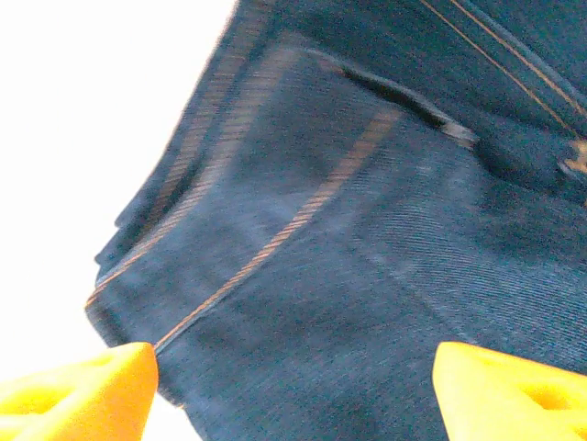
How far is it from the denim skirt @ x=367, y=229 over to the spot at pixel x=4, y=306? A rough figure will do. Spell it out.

thirty-one centimetres

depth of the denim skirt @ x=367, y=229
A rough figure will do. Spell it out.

sixteen centimetres

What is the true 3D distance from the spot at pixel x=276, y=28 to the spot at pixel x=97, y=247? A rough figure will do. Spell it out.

eighteen centimetres

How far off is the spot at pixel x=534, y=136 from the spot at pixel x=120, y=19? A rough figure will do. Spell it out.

twenty-three centimetres

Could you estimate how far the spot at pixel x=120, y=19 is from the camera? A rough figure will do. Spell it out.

twenty-one centimetres

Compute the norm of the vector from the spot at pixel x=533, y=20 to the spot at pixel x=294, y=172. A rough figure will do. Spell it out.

eleven centimetres

